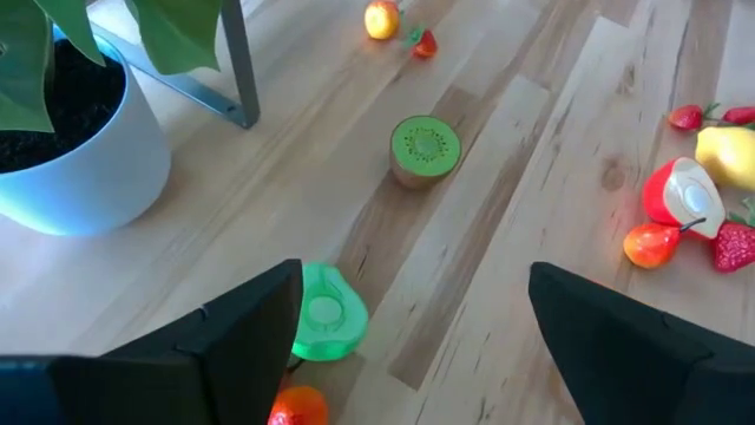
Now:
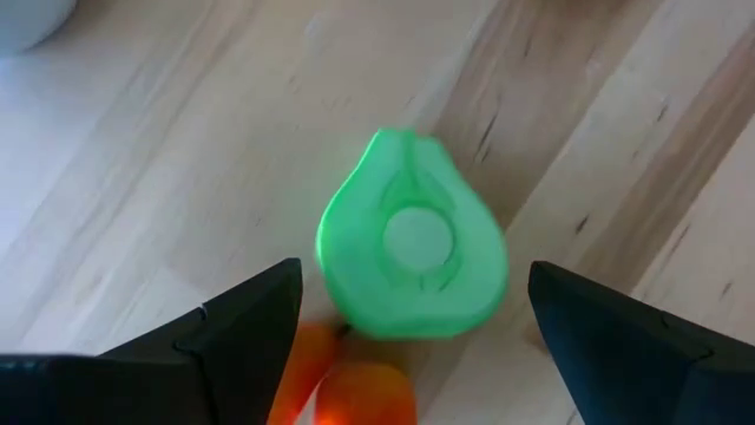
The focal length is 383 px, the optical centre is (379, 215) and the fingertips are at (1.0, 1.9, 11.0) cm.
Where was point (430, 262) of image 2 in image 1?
[330, 319]
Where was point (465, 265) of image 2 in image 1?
[347, 321]
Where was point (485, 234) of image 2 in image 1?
[358, 308]
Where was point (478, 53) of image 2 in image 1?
[356, 227]
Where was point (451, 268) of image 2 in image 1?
[340, 322]
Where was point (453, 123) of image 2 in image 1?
[345, 260]
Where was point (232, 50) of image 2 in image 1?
[231, 227]
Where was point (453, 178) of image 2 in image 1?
[344, 285]
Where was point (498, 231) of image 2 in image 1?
[365, 308]
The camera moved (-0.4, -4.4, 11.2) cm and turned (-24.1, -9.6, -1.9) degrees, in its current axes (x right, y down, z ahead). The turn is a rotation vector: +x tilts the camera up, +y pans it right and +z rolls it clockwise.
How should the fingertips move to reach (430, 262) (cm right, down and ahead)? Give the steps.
In image 1: (330, 319)
Lens distortion: small
Without the rotation = (330, 319) rotated by (24.1, 9.6, 1.9) degrees = (395, 154)
Shift in y = 154 − 262 = -108 px
Pixels from centre = 154 − 215 = -61 px
Depth = (focal length × move down − pixels from centre × move ahead) / shift = (383 × (-4.4) − (-61) × 11.2) / (-108) = (-1685.2 − (-683.2)) / (-108) = -1002 / (-108) = 9.3 cm
Right of the camera = (x − centre x) × depth / focal length = (430 − 379) × 9.3 / 383 = 1.2 cm
Down from the camera = (y − centre y) × depth / focal length = (262 − 215) × 9.3 / 383 = 1.1 cm
Offset = (right, down, depth) − fingertips = (1.2, 1.1, 9.3) − (1.0, 1.9, 11.0) = (0.2, -0.8, -1.7) cm
Between the fingers? maybe
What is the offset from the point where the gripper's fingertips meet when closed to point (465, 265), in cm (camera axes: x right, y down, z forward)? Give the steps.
In image 1: (347, 321)
Lens distortion: small
Without the rotation = (347, 321) rotated by (24.1, 9.6, 1.9) degrees = (412, 157)
Shift in y = 157 − 265 = -108 px
Pixels from centre = 157 − 215 = -58 px
Depth = (focal length × move down − pixels from centre × move ahead) / shift = (383 × (-4.4) − (-58) × 11.2) / (-108) = (-1685.2 − (-649.6)) / (-108) = -1035.6 / (-108) = 9.6 cm
Right of the camera = (x − centre x) × depth / focal length = (465 − 379) × 9.6 / 383 = 2.2 cm
Down from the camera = (y − centre y) × depth / focal length = (265 − 215) × 9.6 / 383 = 1.3 cm
Offset = (right, down, depth) − fingertips = (2.2, 1.3, 9.6) − (1.0, 1.9, 11.0) = (1.2, -0.6, -1.4) cm
Between the fingers? maybe
